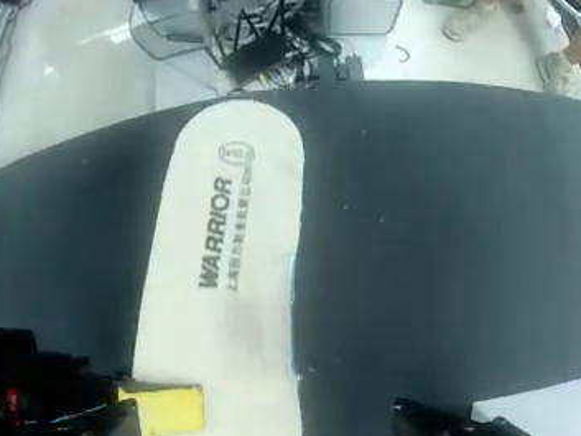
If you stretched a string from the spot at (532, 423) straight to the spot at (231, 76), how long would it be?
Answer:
1105 millimetres
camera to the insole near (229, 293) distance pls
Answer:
149 millimetres
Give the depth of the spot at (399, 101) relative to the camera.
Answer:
351 millimetres
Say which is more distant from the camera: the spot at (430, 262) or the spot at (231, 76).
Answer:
the spot at (231, 76)
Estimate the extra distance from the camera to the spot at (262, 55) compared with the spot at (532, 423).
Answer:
769 millimetres
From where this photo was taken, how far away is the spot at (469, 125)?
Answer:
346 millimetres
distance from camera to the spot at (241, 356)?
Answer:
143 millimetres
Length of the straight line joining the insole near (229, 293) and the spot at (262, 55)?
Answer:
1027 millimetres
